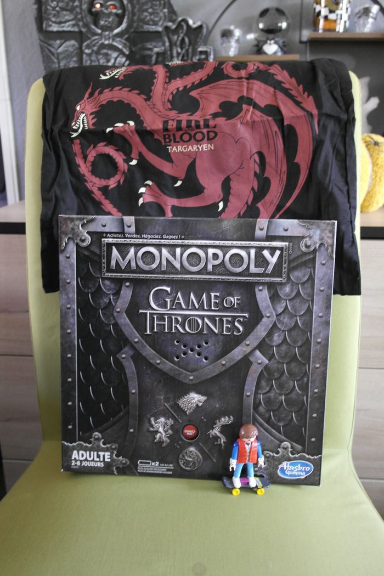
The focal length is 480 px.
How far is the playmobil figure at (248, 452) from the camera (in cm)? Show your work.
Edges: (250, 423), (250, 487)
Physical span ≈ 7.1 cm
Span in pixels = 487 - 423 = 64 px
Depth = focal length × physical span / span in pixels = 480 × 7.1 / 64 = 53.2 cm
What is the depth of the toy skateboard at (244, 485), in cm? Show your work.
Edges: (224, 487), (270, 484)
Physical span ≈ 5.2 cm
Span in pixels = √((270 - 224)² + (487 - 484)²) = 46 px
Depth = focal length × physical span / span in pixels = 480 × 5.2 / 46 = 54.3 cm
